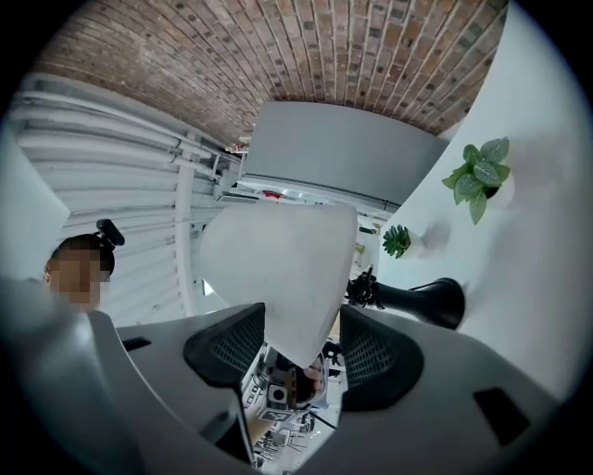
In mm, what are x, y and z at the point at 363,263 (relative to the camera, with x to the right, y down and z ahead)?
(1387, 585, 2761)

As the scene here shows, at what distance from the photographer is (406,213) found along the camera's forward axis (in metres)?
0.355

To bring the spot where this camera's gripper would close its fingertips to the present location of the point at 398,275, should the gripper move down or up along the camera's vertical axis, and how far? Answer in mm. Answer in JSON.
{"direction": "down", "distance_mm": 55}

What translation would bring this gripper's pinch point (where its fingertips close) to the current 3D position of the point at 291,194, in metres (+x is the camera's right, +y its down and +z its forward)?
(-0.036, -0.330, 0.796)

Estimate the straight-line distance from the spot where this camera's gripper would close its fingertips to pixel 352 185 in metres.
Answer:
0.706

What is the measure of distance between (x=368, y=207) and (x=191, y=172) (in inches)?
82.87

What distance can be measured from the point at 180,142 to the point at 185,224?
109.9cm

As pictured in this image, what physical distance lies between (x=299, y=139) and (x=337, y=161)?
24.6cm

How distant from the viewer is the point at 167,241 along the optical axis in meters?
1.568

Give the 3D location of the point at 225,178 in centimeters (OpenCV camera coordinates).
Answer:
(-115.6, -92.2, 200.1)

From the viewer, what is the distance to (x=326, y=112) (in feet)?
2.055

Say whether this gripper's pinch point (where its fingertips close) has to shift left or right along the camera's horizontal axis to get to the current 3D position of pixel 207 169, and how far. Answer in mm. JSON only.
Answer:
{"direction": "left", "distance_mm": 1205}

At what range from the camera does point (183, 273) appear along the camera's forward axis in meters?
1.794

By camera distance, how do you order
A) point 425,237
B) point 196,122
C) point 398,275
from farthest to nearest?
point 196,122, point 398,275, point 425,237

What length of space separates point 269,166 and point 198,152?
1309 millimetres

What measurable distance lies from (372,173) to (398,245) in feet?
1.797

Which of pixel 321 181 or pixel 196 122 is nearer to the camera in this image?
pixel 321 181

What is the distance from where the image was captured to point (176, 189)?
152.7 centimetres

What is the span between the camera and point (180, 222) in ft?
5.177

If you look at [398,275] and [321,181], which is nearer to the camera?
[398,275]

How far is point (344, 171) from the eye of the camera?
666 millimetres

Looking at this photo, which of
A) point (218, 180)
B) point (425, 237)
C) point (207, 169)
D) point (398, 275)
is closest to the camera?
point (425, 237)

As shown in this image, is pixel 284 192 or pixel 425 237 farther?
pixel 284 192

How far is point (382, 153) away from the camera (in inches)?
23.99

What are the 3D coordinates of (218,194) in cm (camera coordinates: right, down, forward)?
(-133.9, -70.4, 211.5)

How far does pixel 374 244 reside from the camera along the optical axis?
8.291 feet

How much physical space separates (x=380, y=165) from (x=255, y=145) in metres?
0.717
